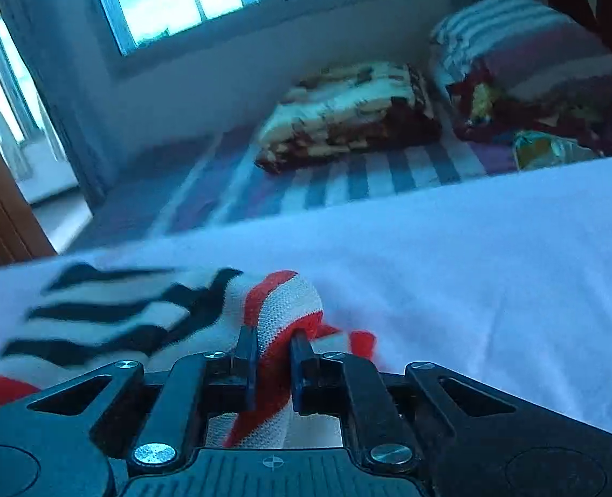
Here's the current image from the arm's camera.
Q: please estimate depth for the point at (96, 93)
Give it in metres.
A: 1.60m
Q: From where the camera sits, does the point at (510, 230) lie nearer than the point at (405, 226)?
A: yes
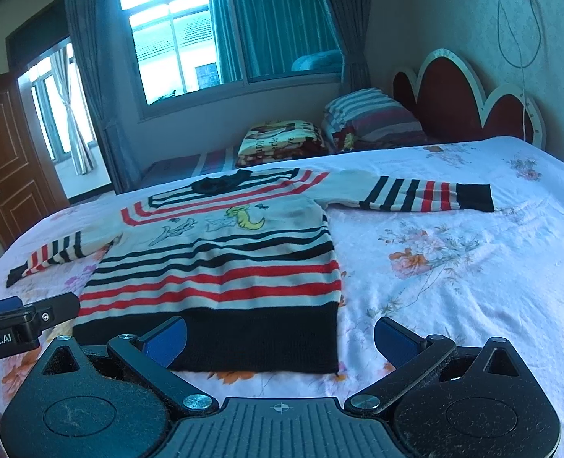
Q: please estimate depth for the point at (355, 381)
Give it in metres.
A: 0.23m
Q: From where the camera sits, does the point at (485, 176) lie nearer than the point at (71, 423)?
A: no
